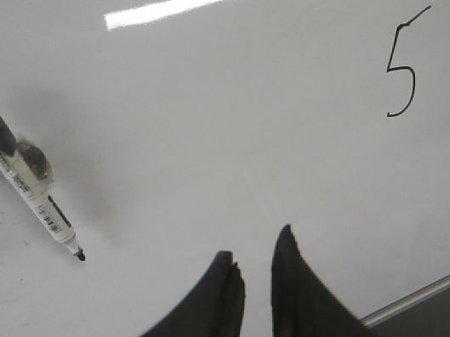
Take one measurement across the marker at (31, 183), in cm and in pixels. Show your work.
Physical span ≈ 2.7 cm
Edges: (19, 193), (50, 168)
Span in pixels = √((50 − 19)² + (193 − 168)²) = 40 px
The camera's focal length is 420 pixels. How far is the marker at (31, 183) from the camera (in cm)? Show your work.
Distance from the camera = focal length × physical span ÷ span in pixels = 420 × 2.7 ÷ 40 = 28.4 cm
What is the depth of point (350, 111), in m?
0.38
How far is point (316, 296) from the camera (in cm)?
9.2
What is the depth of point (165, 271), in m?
0.36
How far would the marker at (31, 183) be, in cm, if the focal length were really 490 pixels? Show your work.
Distance from the camera = focal length × physical span ÷ span in pixels = 490 × 2.7 ÷ 40 = 33.1 cm
